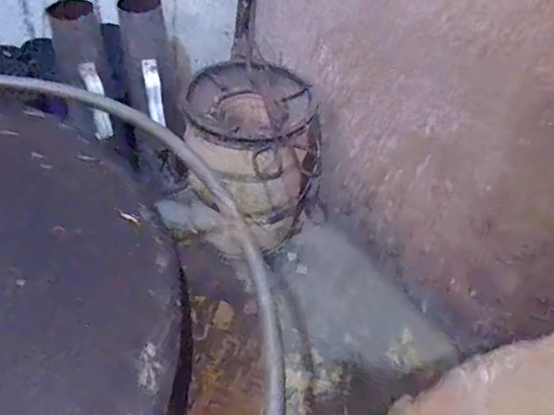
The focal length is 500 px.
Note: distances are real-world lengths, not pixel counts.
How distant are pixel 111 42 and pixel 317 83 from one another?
0.437 m

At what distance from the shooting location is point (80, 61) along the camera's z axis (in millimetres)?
972

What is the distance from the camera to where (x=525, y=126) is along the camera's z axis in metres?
0.758

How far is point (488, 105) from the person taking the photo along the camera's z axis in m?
0.804

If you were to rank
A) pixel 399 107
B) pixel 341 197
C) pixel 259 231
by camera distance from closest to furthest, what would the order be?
pixel 399 107
pixel 259 231
pixel 341 197

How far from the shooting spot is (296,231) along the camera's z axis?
1.186m

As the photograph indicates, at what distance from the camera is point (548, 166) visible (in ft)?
2.480

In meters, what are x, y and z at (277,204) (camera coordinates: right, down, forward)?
(0.001, -0.006, 1.049)

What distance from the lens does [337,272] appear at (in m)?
1.138

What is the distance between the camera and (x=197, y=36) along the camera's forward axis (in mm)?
1160

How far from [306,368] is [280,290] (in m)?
0.192

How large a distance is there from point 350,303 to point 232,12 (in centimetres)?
71.1

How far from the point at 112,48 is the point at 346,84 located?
483 millimetres

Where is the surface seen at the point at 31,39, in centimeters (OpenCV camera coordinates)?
(-68.5, -46.9, 135.7)

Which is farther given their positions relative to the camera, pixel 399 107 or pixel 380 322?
pixel 380 322

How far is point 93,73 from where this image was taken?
0.980 m

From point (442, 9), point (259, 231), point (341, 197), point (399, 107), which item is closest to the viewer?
point (442, 9)

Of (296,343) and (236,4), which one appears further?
(236,4)

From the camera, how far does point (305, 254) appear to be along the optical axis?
117.1 centimetres

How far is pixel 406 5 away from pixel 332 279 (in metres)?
0.577

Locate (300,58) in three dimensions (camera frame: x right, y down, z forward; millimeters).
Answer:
(51, -329, 1114)

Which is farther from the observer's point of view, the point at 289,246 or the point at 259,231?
the point at 289,246

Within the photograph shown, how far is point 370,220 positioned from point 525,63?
461 millimetres
